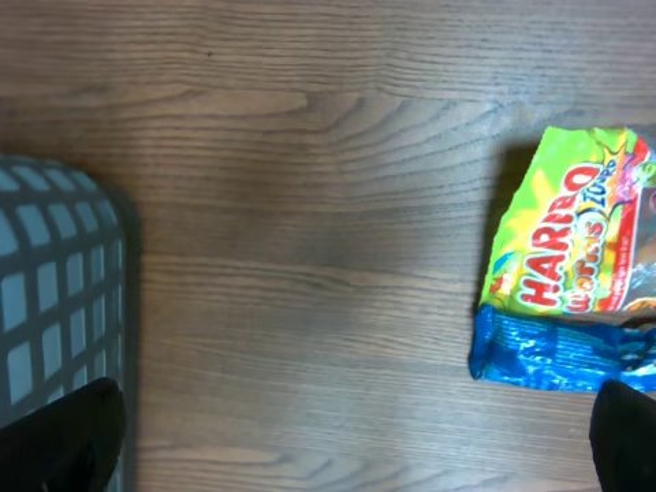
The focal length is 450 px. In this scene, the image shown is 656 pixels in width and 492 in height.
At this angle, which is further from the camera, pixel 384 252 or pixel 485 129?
pixel 384 252

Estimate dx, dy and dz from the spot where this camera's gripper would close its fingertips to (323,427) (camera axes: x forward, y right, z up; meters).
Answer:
(0.262, -0.008, -0.112)

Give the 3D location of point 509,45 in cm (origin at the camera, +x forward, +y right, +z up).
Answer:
(28.3, 11.9, 13.1)

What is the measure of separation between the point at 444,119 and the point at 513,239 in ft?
0.306

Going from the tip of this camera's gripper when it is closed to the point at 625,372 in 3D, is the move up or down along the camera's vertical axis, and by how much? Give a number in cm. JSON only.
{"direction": "down", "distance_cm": 4.9}

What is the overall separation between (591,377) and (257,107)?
0.959 ft

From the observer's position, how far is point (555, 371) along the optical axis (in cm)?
29.1

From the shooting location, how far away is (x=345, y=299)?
1.094 ft

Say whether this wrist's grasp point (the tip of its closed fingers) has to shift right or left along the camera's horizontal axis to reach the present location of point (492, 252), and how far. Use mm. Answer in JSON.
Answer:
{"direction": "right", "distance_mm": 106}

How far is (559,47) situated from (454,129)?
0.083 m

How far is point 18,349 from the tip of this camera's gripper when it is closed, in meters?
0.182

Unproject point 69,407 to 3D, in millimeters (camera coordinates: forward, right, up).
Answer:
(79, -45, -28)

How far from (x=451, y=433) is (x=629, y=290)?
0.554 feet

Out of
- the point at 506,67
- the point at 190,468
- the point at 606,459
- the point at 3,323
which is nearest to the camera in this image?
the point at 606,459

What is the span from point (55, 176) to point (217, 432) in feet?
0.764

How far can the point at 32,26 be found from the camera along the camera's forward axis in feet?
1.067

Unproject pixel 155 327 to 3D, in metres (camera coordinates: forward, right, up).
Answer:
(0.359, -0.137, -0.065)

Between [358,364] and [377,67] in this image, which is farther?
[358,364]

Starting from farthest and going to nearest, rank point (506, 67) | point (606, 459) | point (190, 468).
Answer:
point (190, 468)
point (506, 67)
point (606, 459)

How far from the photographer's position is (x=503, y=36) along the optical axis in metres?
0.283

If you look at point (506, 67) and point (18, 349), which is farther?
point (506, 67)

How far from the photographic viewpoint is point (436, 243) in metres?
0.316

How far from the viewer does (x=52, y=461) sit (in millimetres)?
74

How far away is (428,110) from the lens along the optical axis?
298mm

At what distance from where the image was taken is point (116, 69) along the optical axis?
1.059 feet

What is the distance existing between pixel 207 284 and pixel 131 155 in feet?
0.362

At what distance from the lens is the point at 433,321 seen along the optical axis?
0.327 metres
